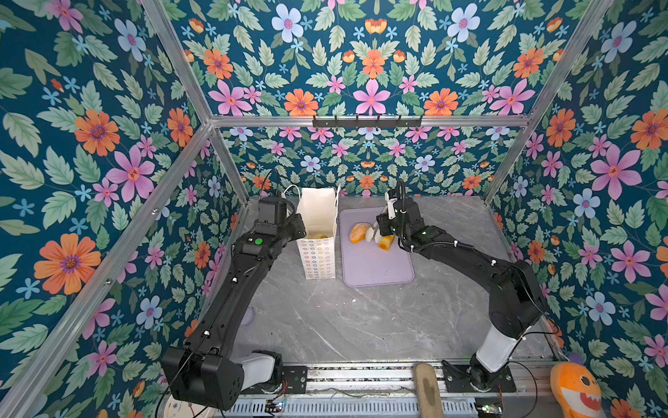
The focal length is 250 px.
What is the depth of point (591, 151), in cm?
72.9
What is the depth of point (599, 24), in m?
0.70
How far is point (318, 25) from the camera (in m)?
0.73
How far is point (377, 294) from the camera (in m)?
0.93
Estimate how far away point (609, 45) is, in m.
0.68
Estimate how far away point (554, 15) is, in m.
0.72
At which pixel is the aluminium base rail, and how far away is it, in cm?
(362, 390), 74.6 cm
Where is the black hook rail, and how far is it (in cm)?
(335, 123), 93.1 cm
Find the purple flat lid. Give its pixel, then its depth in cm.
(249, 316), 86.2 cm
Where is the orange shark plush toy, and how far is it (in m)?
(577, 390), 0.663 m
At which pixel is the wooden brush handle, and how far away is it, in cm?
(429, 401), 69.1 cm
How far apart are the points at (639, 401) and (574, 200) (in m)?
0.53
